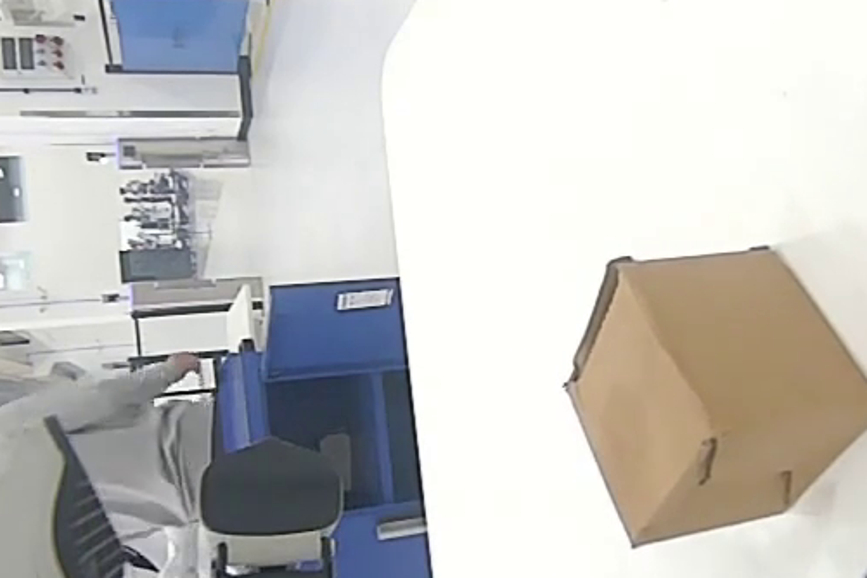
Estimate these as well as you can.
> For the box, is its width over 43 millimetres?
yes
